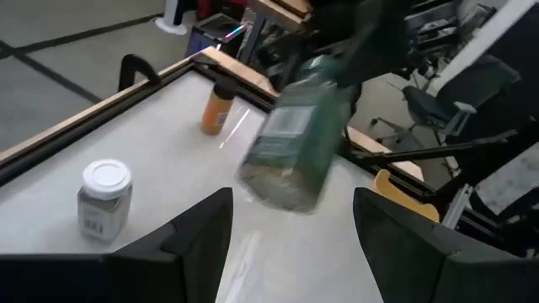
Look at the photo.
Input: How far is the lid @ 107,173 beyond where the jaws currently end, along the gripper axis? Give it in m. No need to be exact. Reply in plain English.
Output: The along-axis distance from the fingertips to the lid @ 107,173 works out to 0.16 metres.
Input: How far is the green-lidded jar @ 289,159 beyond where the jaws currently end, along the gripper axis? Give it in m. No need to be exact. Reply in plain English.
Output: The along-axis distance from the fingertips to the green-lidded jar @ 289,159 works out to 0.05 metres.
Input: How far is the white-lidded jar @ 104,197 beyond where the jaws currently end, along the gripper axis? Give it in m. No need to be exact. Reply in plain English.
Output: The along-axis distance from the fingertips to the white-lidded jar @ 104,197 works out to 0.15 metres.
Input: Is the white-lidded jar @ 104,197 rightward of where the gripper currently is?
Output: No
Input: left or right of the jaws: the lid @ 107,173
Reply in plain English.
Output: Relative to my fingers, the lid @ 107,173 is on my left.
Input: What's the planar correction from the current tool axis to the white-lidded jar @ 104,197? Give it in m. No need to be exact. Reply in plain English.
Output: In the gripper's frame, pointing the fingers straight at the white-lidded jar @ 104,197 calls for a shift of 0.18 metres to the left and 0.08 metres down.
